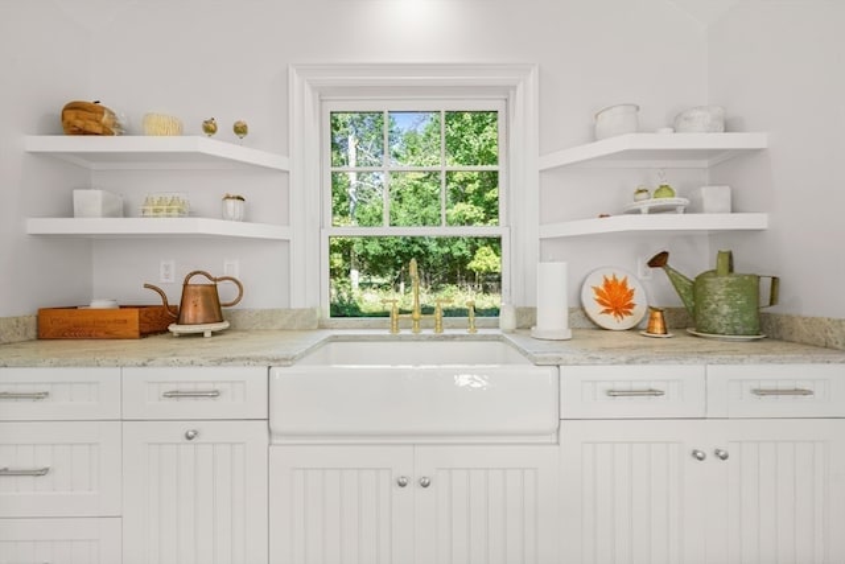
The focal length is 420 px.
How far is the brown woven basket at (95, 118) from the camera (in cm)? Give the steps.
Endpoints: (60, 121), (121, 123)
Real size ≈ 26.1 cm
Apparent size = √((121 - 60)² + (123 - 121)²) = 61 px
Distance from the camera = focal length × real size / apparent size = 420 × 26.1 / 61 = 179.7 cm
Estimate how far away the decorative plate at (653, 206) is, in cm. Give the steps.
Endpoints: (626, 206), (688, 205)
Real size ≈ 28.1 cm
Apparent size = √((688 - 626)² + (206 - 205)²) = 62 px
Distance from the camera = focal length × real size / apparent size = 420 × 28.1 / 62 = 190.4 cm
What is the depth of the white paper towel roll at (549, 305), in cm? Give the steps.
Endpoints: (551, 261), (551, 340)
Real size ≈ 33.9 cm
Apparent size = 340 - 261 = 79 px
Distance from the camera = focal length × real size / apparent size = 420 × 33.9 / 79 = 180.2 cm
